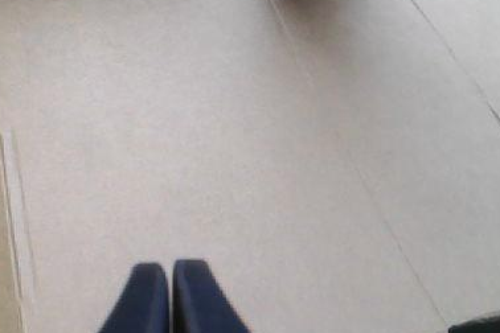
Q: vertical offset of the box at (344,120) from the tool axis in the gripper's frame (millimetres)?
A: 51 millimetres down
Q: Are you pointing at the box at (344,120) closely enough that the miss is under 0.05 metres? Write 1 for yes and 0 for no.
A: 0
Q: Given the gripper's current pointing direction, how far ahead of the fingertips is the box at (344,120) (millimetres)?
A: about 249 millimetres
